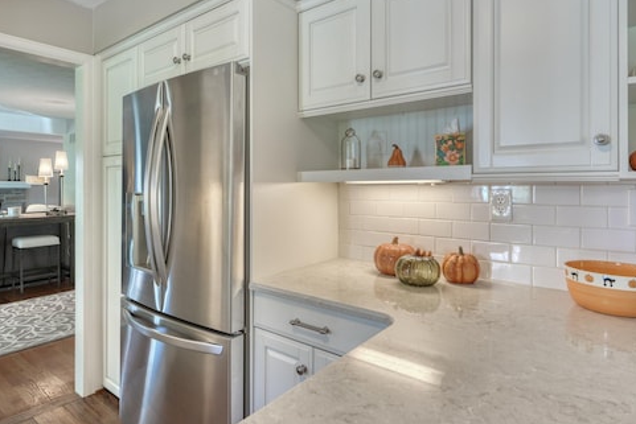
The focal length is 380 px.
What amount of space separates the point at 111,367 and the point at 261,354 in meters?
1.38

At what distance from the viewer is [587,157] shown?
1182 millimetres

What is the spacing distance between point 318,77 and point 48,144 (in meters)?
7.45

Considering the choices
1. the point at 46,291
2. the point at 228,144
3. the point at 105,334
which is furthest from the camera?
the point at 46,291

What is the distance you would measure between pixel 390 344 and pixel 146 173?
140cm

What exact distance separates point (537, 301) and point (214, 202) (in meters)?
1.25

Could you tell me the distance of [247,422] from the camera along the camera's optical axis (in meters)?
0.65

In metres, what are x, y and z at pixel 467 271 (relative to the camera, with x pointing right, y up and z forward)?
(0.59, -0.23, 1.57)

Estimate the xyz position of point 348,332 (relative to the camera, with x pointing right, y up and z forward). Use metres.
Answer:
(0.10, -0.41, 1.36)

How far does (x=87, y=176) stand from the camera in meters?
2.34

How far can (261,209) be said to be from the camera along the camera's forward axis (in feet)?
5.39

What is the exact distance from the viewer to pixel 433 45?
143cm

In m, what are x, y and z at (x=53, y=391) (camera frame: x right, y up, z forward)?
(-1.70, -1.15, 2.46)

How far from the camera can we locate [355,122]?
1.99 meters

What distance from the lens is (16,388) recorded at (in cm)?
247

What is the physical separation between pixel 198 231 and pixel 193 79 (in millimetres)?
653

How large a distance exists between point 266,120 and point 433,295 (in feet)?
3.22

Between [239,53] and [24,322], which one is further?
[24,322]

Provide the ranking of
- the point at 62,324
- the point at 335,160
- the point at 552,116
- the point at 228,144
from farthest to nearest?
the point at 62,324 > the point at 335,160 > the point at 228,144 > the point at 552,116

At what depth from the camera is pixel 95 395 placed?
7.93ft

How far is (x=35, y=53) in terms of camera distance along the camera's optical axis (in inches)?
83.0

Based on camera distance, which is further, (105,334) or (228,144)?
(105,334)

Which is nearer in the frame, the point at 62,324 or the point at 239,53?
the point at 239,53
